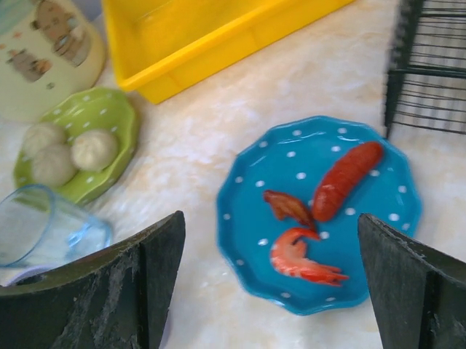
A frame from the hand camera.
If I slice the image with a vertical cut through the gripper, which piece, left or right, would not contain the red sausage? Left
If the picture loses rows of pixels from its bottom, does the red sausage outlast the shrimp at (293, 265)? Yes
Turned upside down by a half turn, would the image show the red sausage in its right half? No
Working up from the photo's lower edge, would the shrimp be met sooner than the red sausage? Yes
